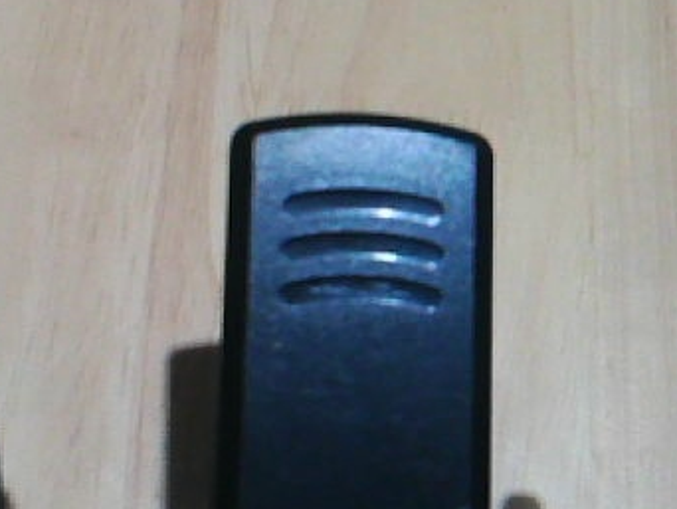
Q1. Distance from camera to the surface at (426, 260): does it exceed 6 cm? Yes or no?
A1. yes

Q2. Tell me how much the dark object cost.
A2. I can't tell its price from the photo.

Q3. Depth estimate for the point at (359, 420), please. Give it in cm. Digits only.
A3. 11.1

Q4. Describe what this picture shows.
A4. A dark, bluish-black rectangular object with curved grooves near its rounded top end lies on a light wood-grain surface, casting a shadow to its left.

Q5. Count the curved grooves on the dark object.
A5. Three grooves.

